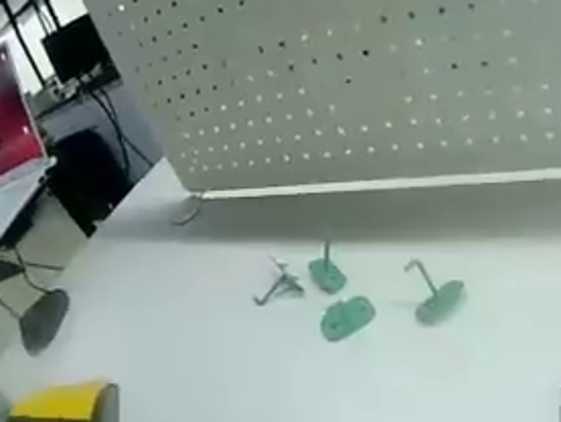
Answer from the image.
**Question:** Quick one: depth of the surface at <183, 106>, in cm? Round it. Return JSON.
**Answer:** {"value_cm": 50}

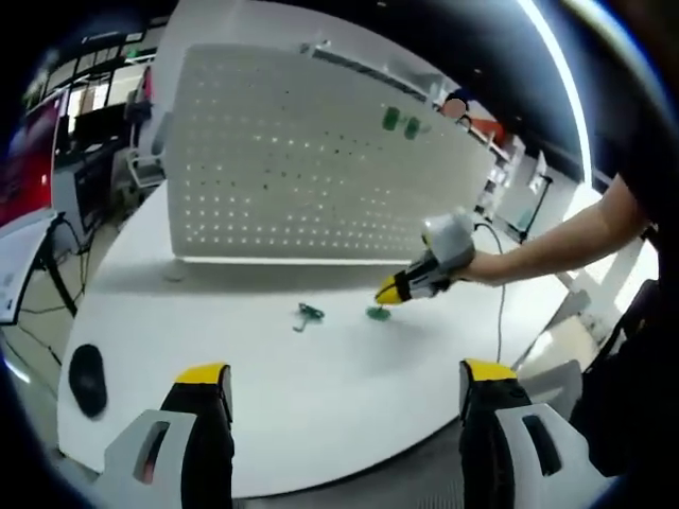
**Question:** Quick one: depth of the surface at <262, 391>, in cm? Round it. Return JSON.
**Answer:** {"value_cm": 22}

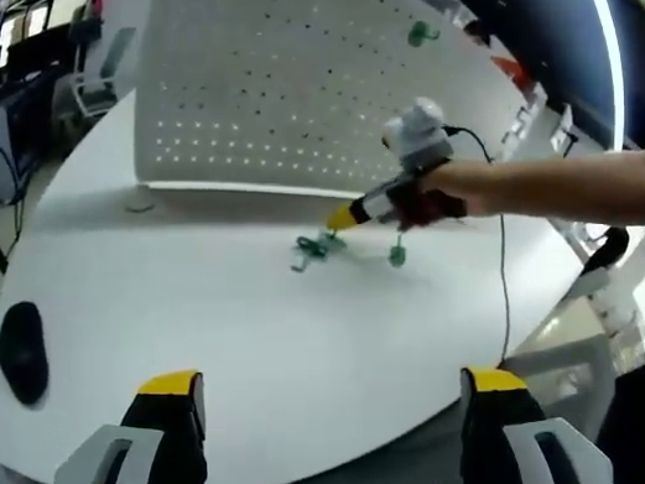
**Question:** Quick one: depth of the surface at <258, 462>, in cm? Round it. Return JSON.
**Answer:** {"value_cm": 15}

